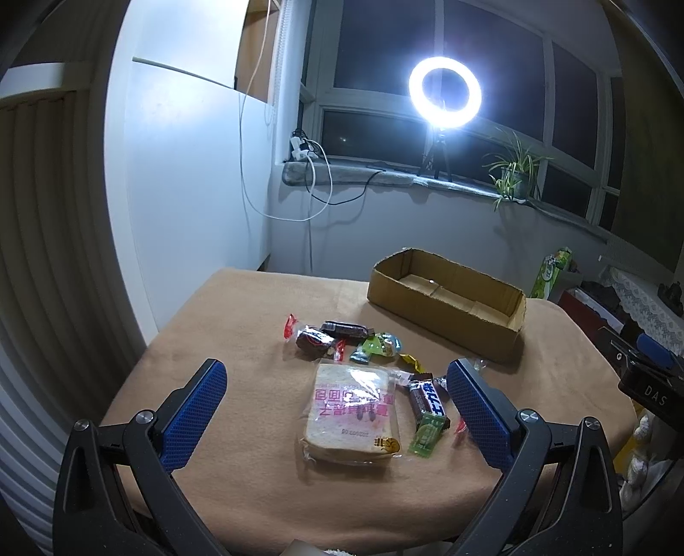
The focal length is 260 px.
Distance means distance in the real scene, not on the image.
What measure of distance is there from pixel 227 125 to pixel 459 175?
1436mm

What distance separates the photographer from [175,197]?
0.336 metres

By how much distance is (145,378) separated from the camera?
24.5 centimetres

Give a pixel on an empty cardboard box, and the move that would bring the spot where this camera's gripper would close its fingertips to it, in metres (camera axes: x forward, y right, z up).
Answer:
[449,307], offset (0.215, 0.158, 0.002)

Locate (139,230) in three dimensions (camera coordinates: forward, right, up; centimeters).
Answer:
(26.8, -26.0, 7.0)

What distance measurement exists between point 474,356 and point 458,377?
30.3 cm

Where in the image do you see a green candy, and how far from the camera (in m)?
(426, 436), 0.218 m

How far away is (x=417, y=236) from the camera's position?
2.844 ft

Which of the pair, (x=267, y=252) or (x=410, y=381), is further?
(x=267, y=252)

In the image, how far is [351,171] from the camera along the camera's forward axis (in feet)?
2.569

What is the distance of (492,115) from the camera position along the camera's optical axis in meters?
1.205

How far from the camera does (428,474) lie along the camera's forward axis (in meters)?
0.188

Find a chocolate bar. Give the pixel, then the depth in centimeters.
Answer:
(427, 401), 24.8 centimeters

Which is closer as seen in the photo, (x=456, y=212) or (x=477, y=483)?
(x=477, y=483)

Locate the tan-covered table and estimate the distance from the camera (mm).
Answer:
(238,427), 221 mm

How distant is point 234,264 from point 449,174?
74.9 centimetres

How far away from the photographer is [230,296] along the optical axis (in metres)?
0.428

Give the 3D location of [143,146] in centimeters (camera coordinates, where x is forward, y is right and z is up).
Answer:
(23.4, -25.0, 17.7)

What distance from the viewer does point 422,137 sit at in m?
1.368

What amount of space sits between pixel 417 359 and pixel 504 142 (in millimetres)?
1690

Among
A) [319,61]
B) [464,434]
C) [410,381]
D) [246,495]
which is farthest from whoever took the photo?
[319,61]
